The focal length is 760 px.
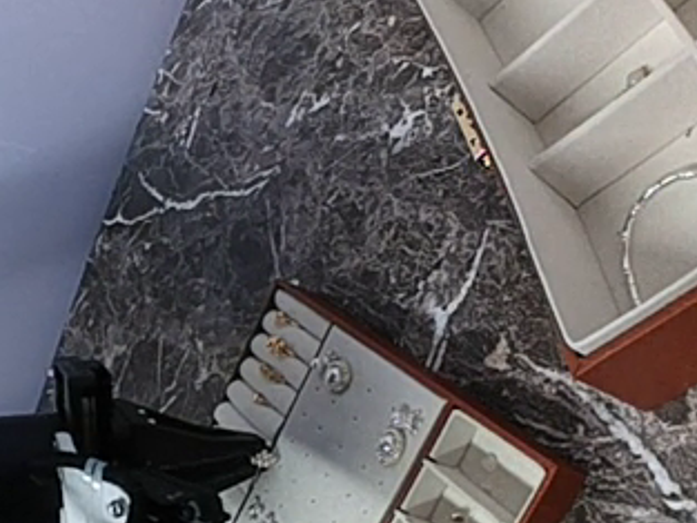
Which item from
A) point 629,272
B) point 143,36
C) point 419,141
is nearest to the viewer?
point 629,272

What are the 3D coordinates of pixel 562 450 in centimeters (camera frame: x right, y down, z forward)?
(8.5, 7.0, 28.4)

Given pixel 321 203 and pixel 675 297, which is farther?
pixel 321 203

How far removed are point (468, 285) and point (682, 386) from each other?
0.399 ft

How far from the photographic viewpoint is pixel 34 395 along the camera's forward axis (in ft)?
2.435

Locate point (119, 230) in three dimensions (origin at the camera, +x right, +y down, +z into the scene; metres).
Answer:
(-0.211, -0.031, 0.685)

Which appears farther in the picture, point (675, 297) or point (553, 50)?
point (553, 50)

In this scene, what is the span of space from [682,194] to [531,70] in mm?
84

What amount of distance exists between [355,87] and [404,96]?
0.050m

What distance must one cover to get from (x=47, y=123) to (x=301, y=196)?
0.380 m

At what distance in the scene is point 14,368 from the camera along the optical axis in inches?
28.65

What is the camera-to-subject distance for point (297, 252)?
458mm

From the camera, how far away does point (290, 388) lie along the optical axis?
0.379 m

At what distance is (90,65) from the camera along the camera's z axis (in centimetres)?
73.8

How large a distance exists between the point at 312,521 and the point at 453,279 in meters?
0.130

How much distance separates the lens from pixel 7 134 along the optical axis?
2.284 ft

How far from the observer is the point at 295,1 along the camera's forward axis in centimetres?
56.1

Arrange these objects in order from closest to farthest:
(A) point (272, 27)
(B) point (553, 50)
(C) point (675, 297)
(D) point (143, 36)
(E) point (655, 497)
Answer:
(C) point (675, 297), (E) point (655, 497), (B) point (553, 50), (A) point (272, 27), (D) point (143, 36)

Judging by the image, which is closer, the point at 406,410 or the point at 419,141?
the point at 406,410

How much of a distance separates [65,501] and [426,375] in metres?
0.160

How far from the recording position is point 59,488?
301mm

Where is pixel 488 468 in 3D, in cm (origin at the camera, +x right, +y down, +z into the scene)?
(5.6, 7.7, 28.3)

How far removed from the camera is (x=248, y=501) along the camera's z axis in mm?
377
